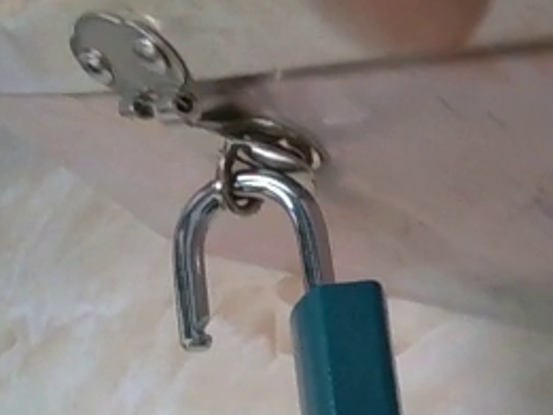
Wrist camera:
viewer distance to the spot at pixel (47, 66): 132 millimeters
the spot at pixel (299, 30) camera range: 81 millimeters
farther from viewpoint the spot at pixel (354, 388) vs the spot at pixel (448, 263): The spot at pixel (448, 263)
more distant of the spot at pixel (433, 181) / the spot at pixel (348, 32): The spot at pixel (433, 181)
Euclidean the spot at pixel (433, 181)–the spot at pixel (448, 263): 31 millimeters
the spot at pixel (454, 172) camera range: 92 millimeters
